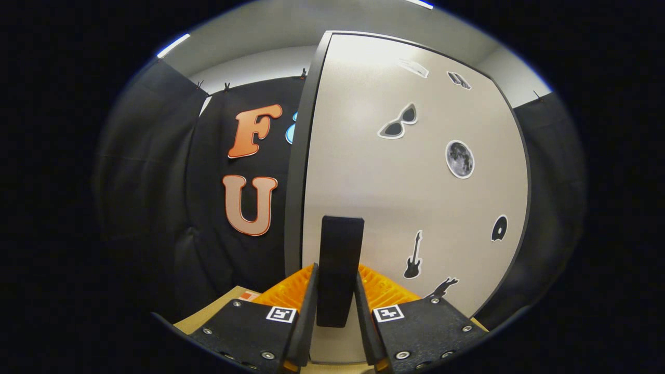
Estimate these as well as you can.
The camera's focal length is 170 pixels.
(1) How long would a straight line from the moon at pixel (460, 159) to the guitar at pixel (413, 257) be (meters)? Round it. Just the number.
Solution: 0.13
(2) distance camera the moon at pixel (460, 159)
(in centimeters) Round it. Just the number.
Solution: 15
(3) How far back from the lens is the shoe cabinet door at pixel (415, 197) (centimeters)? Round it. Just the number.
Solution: 15
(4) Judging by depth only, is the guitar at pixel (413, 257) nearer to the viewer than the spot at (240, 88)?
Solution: yep
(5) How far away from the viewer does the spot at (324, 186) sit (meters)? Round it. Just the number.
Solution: 0.15
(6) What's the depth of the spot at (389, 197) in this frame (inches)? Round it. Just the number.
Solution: 6
